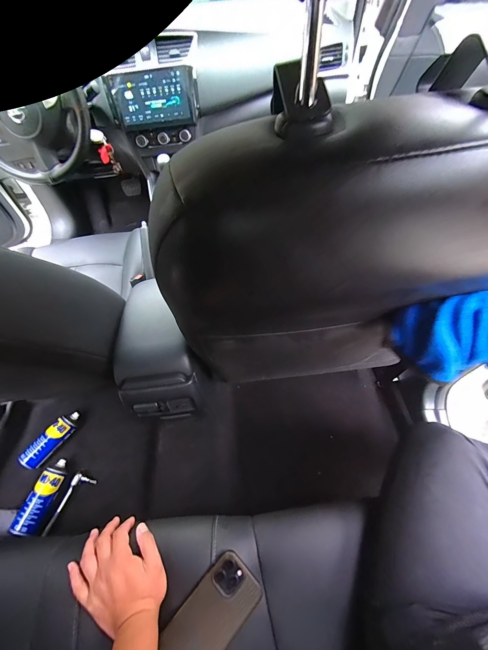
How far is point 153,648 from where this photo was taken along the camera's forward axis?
35.3 centimetres

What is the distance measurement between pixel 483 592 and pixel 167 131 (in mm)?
1293

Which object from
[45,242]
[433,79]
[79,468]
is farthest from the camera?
[45,242]

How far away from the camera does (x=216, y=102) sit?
2.997ft

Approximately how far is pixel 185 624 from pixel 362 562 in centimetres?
28.2

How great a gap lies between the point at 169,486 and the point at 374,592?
1.686 ft

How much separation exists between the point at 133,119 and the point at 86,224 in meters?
0.765

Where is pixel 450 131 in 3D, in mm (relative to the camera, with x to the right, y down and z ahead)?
(164, -154, 216)

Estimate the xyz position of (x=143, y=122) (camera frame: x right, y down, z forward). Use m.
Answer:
(-0.335, -0.676, 0.902)

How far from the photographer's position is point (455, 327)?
30.7 centimetres

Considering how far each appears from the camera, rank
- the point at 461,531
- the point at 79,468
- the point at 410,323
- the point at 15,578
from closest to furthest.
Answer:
the point at 410,323 → the point at 461,531 → the point at 15,578 → the point at 79,468

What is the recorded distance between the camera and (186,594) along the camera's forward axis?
42.2 cm

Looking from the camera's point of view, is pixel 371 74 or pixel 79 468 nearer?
pixel 79 468

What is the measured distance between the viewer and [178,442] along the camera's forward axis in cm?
76.7

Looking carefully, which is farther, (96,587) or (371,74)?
(371,74)

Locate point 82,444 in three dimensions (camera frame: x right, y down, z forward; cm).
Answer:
(-54.1, 40.1, 91.0)

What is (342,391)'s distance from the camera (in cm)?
91.6

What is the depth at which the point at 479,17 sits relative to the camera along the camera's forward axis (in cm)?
73.0

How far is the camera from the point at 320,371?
0.668 meters

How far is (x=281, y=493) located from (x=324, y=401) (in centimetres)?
31.0

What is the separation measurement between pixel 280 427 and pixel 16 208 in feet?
5.190

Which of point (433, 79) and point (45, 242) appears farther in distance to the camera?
point (45, 242)

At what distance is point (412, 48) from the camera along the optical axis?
0.905 m
